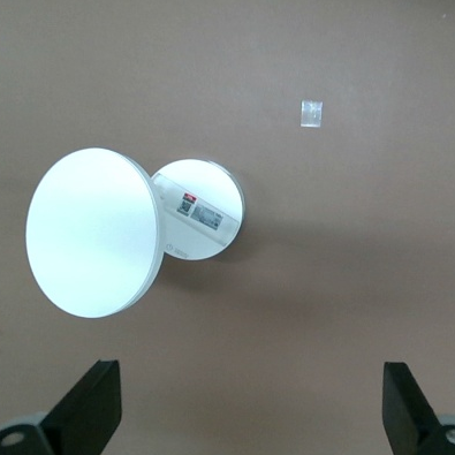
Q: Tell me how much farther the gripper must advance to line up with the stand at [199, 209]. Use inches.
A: 14.1in.
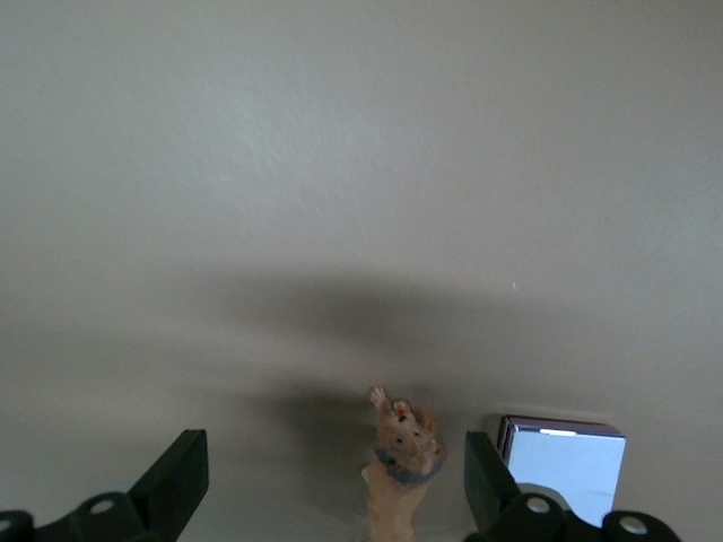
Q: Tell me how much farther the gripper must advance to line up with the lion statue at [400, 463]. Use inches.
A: 1.3in.
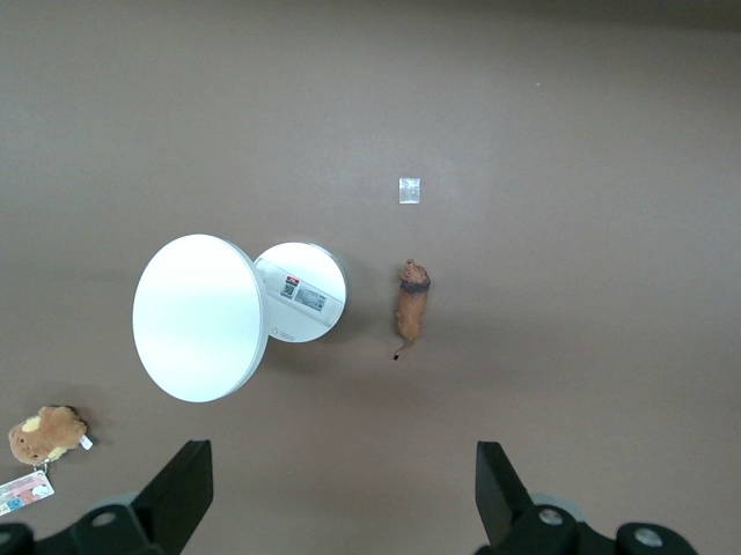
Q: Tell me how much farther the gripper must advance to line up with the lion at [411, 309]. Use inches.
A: 13.2in.
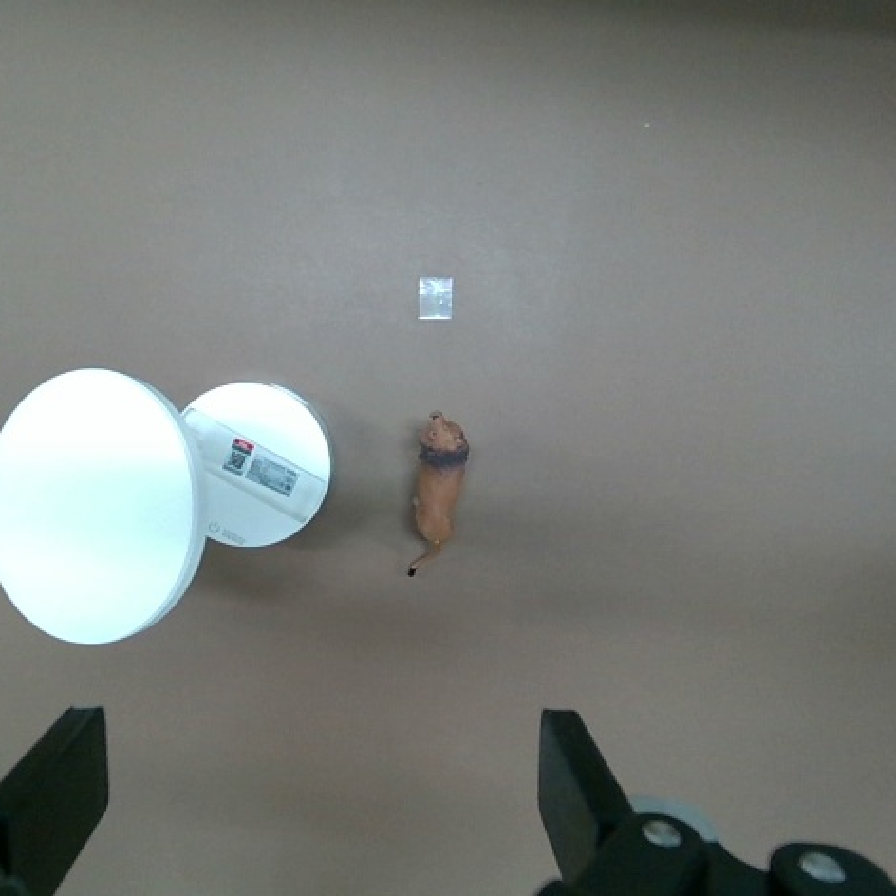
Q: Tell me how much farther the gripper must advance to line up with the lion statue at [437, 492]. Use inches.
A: 13.2in.
